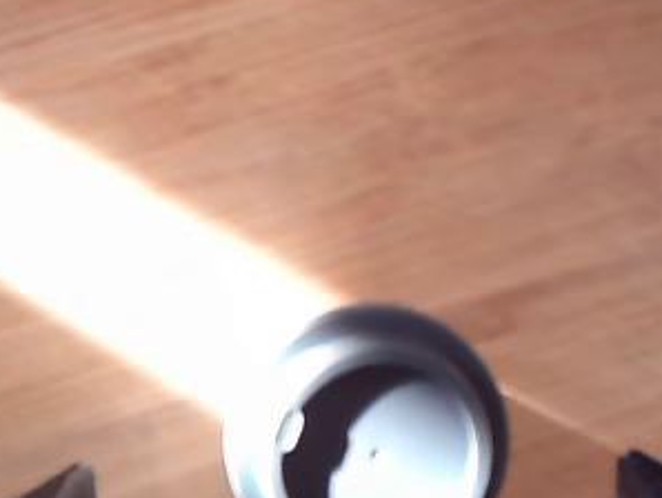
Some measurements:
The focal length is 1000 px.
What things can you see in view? I can see a round grey cup-like object, a wooden surface, a bright strip of light and dark gripper tips at the bottom corners.
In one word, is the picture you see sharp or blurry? Blurry
What's the distance from my viewpoint to the point near column 365, row 441 (cm)? Digits only. 13.9
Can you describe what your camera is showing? A round, shiny grey object that looks like a cup or can seen from above is on a wooden surface, with a bright band of light running up to it from the left.
